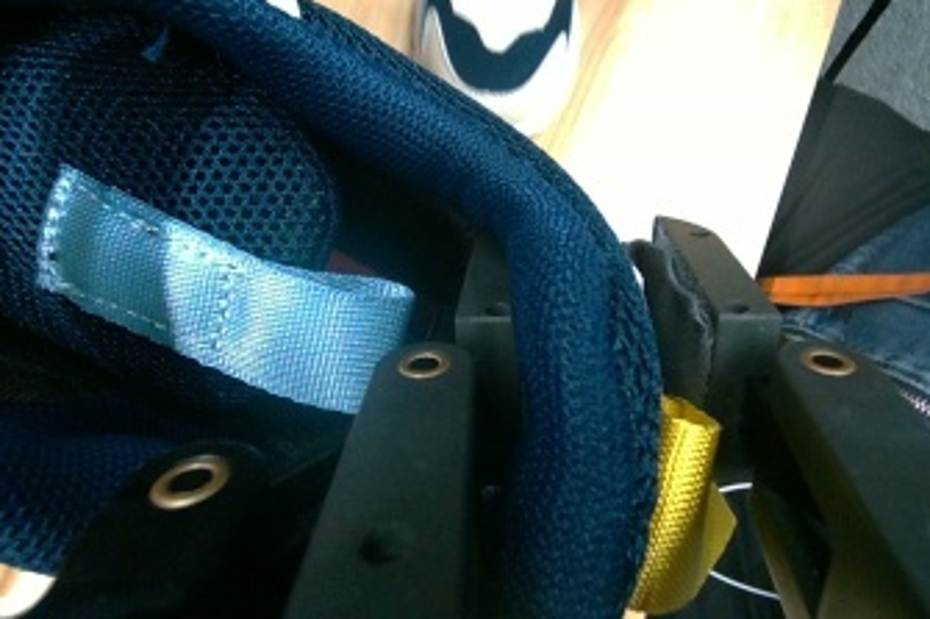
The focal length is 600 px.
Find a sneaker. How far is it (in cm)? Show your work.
Pixel: (498, 15)
Edge pixels: (420, 44), (578, 44)
Apparent size = 578 - 420 = 158 px
Actual size ≈ 8.3 cm
Depth = focal length · actual size / apparent size = 600 · 8.3 / 158 = 31.5 cm
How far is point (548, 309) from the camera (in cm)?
8.0
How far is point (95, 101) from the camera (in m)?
0.09
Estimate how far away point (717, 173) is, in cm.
35.4
